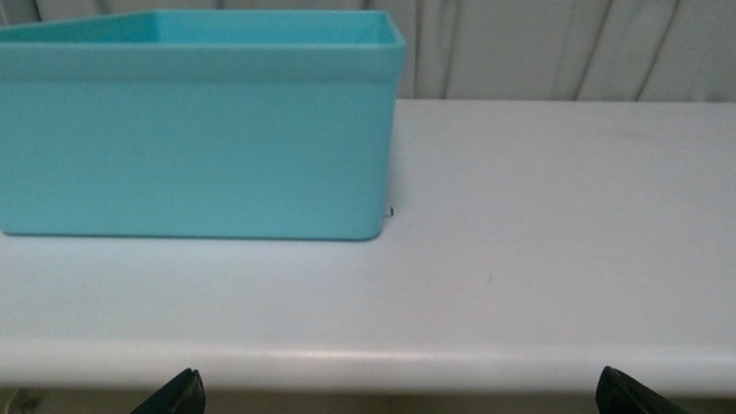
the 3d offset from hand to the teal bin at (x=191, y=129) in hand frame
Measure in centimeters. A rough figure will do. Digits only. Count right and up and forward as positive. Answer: [-10, +0, +20]
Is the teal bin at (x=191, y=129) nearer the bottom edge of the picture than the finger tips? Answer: no
